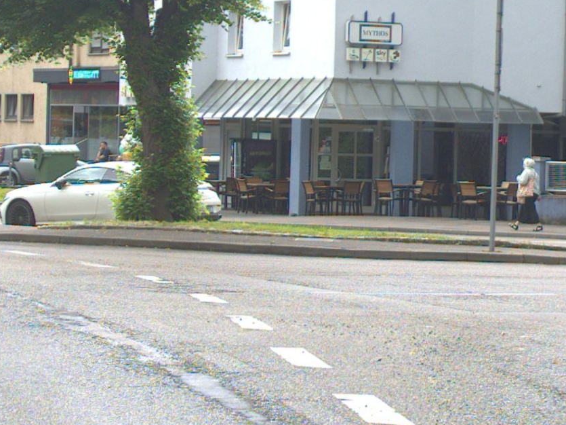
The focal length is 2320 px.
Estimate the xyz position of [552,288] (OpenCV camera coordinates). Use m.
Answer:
(3.05, 0.85, 26.26)

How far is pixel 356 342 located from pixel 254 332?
43.9 inches

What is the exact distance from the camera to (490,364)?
53.3 feet

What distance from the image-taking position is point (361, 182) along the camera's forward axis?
57424mm

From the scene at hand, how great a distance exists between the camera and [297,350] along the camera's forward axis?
54.7 feet

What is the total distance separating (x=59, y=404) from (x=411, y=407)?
2010 millimetres

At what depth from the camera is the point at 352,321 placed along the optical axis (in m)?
19.7

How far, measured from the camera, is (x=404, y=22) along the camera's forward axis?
56.7 metres

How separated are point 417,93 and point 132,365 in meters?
42.1

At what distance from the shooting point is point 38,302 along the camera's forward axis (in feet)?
68.7

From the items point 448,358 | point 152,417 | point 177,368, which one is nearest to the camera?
point 152,417

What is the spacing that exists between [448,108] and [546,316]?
36.1 metres

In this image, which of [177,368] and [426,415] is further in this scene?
[177,368]

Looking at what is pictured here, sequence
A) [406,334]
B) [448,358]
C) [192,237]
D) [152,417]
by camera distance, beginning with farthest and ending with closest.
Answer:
[192,237] → [406,334] → [448,358] → [152,417]

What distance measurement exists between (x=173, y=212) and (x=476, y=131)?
74.1 feet

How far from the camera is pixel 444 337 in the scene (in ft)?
60.5

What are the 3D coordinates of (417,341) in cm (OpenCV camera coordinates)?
(104, 99, 1798)

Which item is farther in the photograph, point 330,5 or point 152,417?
point 330,5

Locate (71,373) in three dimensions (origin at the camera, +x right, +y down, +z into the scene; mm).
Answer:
(-1335, 1010, 14700)

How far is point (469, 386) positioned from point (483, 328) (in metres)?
4.94

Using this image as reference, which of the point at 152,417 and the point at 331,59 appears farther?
the point at 331,59

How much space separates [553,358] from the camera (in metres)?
17.0

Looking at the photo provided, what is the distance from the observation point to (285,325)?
19102 mm
